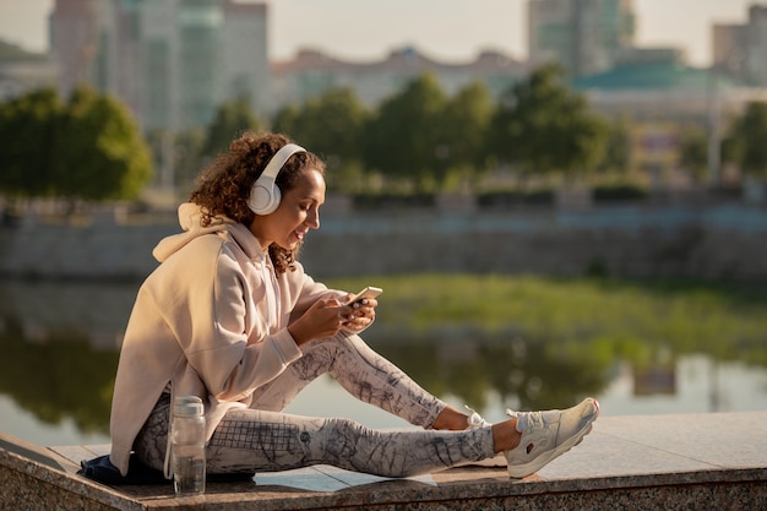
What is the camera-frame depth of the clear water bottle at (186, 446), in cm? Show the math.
Edges: (187, 396), (189, 495)
Physical size across the line of sight ≈ 21.0 cm
Size in pixels = √((189 − 187)² + (495 − 396)²) = 99 px
Focal length ≈ 1500 px
Distance from the camera = focal length × physical size ÷ size in pixels = 1500 × 21.0 ÷ 99 = 318.2 cm
